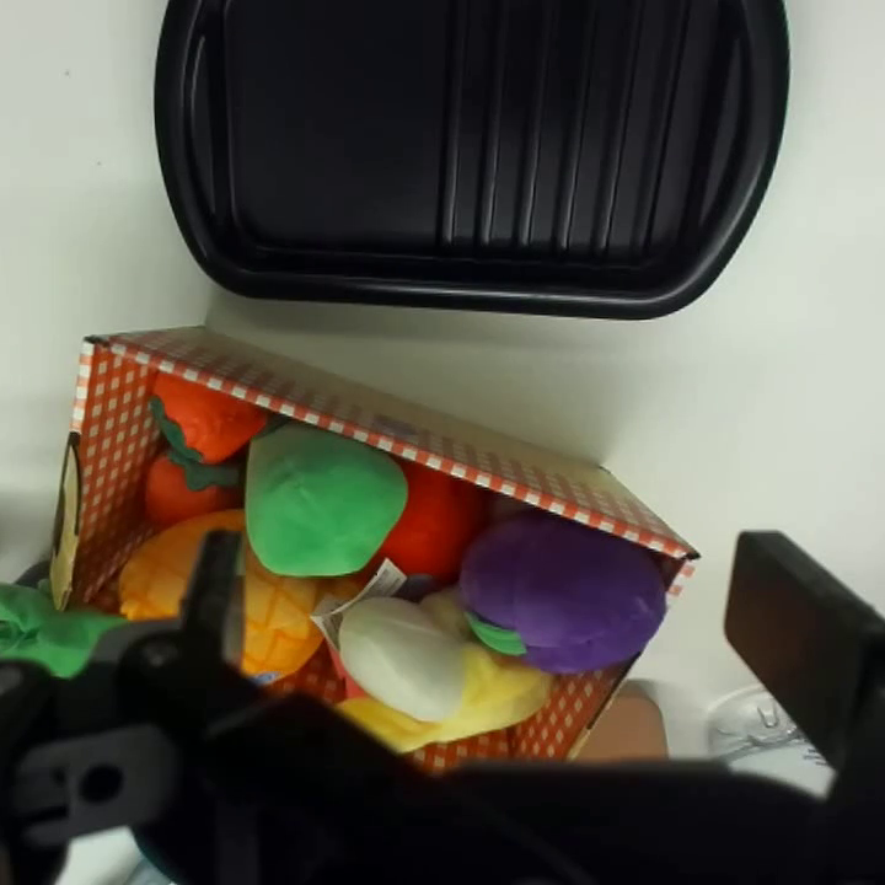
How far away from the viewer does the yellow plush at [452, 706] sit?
38.6 centimeters
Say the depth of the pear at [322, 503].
35.5 centimeters
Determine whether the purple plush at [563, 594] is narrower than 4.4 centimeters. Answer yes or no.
No
